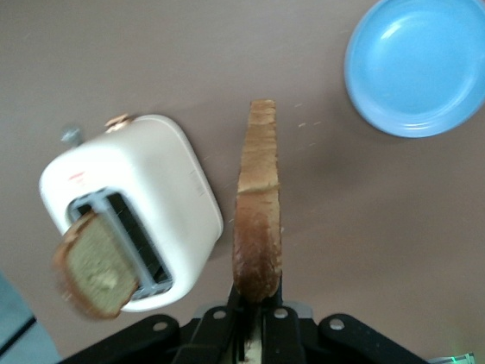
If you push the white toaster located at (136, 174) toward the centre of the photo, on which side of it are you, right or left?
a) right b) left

b) left

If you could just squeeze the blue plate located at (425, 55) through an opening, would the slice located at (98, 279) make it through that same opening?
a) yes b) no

a) yes

